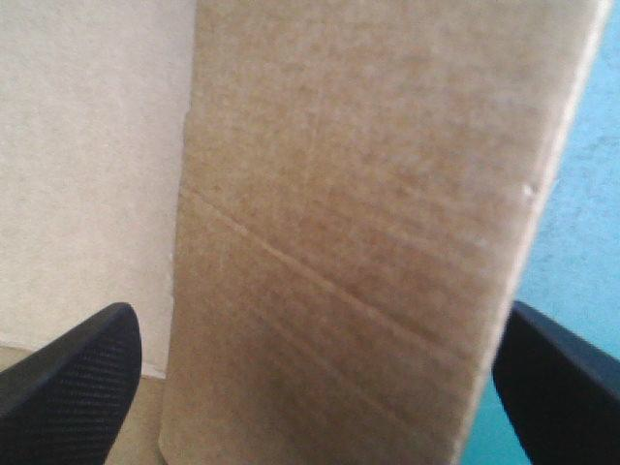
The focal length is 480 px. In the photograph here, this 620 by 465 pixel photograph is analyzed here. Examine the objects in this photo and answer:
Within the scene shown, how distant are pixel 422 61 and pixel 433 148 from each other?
0.01m

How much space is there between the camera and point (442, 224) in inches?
3.11

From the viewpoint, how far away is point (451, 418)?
3.17 inches

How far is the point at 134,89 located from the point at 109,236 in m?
0.06

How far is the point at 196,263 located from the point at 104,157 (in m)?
0.07

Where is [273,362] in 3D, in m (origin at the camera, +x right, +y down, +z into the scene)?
(-0.009, 0.037, 0.116)

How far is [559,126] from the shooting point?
6.5 centimetres

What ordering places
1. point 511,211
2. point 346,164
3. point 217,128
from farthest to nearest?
1. point 217,128
2. point 346,164
3. point 511,211

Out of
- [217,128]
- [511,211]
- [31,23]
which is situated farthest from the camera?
[31,23]

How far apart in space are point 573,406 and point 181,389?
0.385ft

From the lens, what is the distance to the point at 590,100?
0.539 ft

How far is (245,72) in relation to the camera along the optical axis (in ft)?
0.39

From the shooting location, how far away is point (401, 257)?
0.09 metres

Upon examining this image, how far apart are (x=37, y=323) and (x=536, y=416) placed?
0.20m

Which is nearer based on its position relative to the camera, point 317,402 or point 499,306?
point 499,306

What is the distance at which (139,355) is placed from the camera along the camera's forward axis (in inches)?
4.84

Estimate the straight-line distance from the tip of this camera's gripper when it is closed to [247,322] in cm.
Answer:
1.8

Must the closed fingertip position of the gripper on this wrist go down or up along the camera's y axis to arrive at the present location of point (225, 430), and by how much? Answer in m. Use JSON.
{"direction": "down", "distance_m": 0.031}

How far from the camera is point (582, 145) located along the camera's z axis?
0.17 meters

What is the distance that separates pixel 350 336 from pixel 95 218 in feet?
0.46

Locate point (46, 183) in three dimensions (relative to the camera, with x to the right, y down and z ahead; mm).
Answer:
(-106, -11, 195)

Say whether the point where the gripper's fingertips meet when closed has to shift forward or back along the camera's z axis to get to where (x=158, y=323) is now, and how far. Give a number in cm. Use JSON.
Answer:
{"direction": "forward", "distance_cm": 8.0}

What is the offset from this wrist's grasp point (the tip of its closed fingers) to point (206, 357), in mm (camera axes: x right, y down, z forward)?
(-32, 12, 21)

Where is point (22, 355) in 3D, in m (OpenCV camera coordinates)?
(-0.124, 0.063, 0.209)

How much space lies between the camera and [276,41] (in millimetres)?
108

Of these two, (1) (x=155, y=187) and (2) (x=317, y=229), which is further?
(1) (x=155, y=187)

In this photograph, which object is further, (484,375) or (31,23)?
(31,23)
